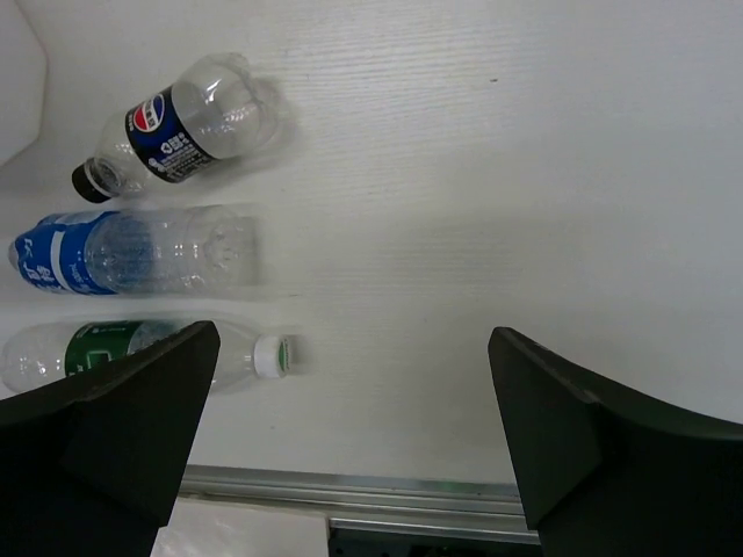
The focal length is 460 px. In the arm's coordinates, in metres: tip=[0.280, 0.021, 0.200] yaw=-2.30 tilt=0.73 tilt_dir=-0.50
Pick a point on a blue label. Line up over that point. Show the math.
Blue label: at (50, 250)
Going straight down, the gripper lands at: (415, 261)
Gap right in the picture ~ -0.250 m
Gap up in the picture ~ 0.008 m
Picture right, in the arm's axes = (cos(yaw), sin(yaw)) = (cos(-2.30), sin(-2.30)) = (-0.666, -0.746)
Picture up, in the arm's axes = (-sin(yaw), cos(yaw)) = (0.746, -0.666)
Move = gap right * picture right + gap up * picture up = -0.250 * (-0.666, -0.746) + 0.008 * (0.746, -0.666) = (0.172, 0.181) m
New position = tip + move = (0.280, 0.021) + (0.172, 0.181) = (0.452, 0.202) m
Length of the move = sqrt(0.172**2 + 0.181**2) = 0.250 m
Already lined up (within 0.02 m)? 0.250 >= 0.02, so no
